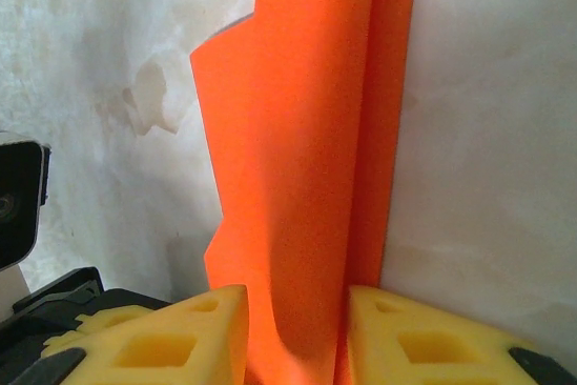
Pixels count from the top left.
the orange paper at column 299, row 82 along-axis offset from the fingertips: 0.5 inches
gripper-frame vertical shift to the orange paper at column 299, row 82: 1.9 inches up
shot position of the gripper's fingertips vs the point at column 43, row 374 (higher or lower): higher
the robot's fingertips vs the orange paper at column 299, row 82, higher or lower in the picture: lower
